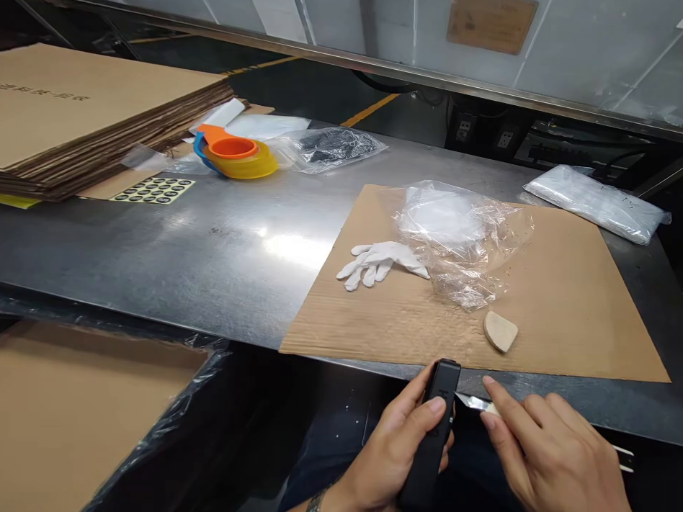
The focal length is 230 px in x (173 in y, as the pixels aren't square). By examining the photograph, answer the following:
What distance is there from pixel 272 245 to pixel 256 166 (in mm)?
252

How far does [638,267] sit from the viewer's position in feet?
0.909

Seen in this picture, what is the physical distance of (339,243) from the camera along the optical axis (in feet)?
1.430

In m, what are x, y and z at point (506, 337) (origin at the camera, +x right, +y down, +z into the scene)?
(0.215, 0.151, 0.257)

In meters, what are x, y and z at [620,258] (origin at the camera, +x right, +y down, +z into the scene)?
(0.547, 0.008, 0.296)

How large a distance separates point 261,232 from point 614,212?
0.718 m

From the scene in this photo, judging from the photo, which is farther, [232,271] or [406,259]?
[232,271]

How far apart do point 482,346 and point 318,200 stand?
1.517ft

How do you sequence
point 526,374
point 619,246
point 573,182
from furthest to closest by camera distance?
1. point 573,182
2. point 619,246
3. point 526,374

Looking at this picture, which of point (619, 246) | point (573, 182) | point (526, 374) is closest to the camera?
point (526, 374)

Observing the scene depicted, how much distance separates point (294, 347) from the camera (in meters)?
0.346

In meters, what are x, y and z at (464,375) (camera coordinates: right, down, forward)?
(0.152, 0.210, 0.265)

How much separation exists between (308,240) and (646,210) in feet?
2.382

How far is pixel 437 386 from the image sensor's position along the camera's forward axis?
192mm

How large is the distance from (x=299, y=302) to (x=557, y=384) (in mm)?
393

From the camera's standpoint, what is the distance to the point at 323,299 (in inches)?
14.87

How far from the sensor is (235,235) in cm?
48.8

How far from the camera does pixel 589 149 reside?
101.7 cm

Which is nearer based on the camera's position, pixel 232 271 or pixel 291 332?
pixel 291 332

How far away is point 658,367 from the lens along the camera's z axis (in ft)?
0.632

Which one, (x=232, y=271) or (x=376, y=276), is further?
(x=232, y=271)

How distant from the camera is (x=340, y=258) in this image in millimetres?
414

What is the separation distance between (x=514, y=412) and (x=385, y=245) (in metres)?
0.312
